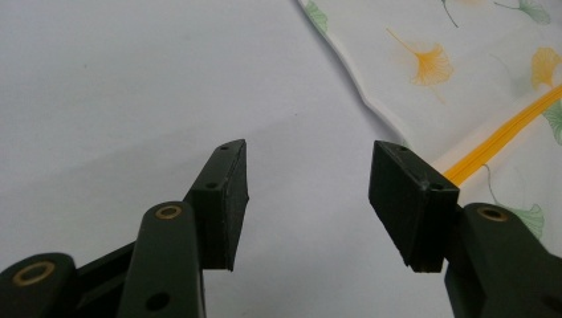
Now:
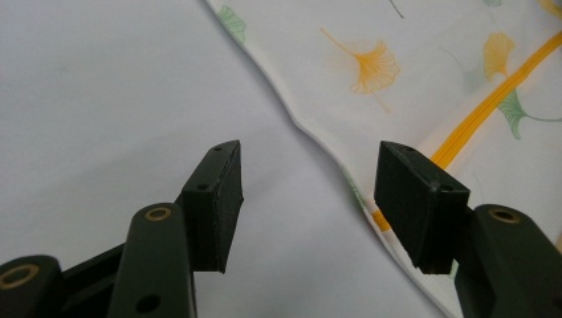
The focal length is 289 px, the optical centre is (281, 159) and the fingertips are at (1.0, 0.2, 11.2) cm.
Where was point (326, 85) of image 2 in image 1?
[391, 75]
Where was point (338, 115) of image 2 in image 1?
[400, 100]
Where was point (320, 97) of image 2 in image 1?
[385, 84]
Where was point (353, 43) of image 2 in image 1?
[414, 43]
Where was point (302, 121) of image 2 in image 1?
[371, 100]
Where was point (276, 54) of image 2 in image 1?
[350, 45]
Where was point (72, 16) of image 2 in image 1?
out of view
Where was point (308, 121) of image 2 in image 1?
[376, 101]
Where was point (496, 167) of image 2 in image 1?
[538, 167]
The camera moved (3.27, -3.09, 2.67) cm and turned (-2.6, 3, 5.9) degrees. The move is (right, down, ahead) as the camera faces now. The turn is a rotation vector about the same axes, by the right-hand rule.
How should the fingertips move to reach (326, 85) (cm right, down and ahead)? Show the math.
Same point in image 1: (391, 75)
Lens distortion: small
Without the rotation = (391, 75) rotated by (2.6, -3, -5.9) degrees = (366, 52)
Disparity in x = 366 - 326 = 40 px
Pixels from centre = 366 - 281 = 85 px
Depth = (focal length · move right - pixels from centre · move ahead) / disparity = (289 · 3.27 - 85 · 2.67) / 40 = (945.03 - 226.95) / 40 = 718.08 / 40 = 18.0 cm
Right of the camera = (x - centre x) · depth / focal length = (326 - 281) · 18.0 / 289 = 2.8 cm
Down from the camera = (y - centre y) · depth / focal length = (85 - 159) · 18.0 / 289 = -4.6 cm
Offset = (right, down, depth) - fingertips = (2.8, -4.6, 18.0) - (1.0, 0.2, 11.2) = (1.8, -4.8, 6.8) cm
Between the fingers? no
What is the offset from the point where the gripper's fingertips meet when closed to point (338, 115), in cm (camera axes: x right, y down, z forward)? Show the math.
Same point in image 1: (400, 100)
Lens distortion: small
Without the rotation = (400, 100) rotated by (2.6, -3, -5.9) degrees = (377, 76)
Disparity in x = 377 - 338 = 39 px
Pixels from centre = 377 - 281 = 96 px
Depth = (focal length · move right - pixels from centre · move ahead) / disparity = (289 · 3.27 - 96 · 2.67) / 39 = (945.03 - 256.32) / 39 = 688.71 / 39 = 17.7 cm
Right of the camera = (x - centre x) · depth / focal length = (338 - 281) · 17.7 / 289 = 3.5 cm
Down from the camera = (y - centre y) · depth / focal length = (115 - 159) · 17.7 / 289 = -2.7 cm
Offset = (right, down, depth) - fingertips = (3.5, -2.7, 17.7) - (1.0, 0.2, 11.2) = (2.5, -2.9, 6.5) cm
Between the fingers? no
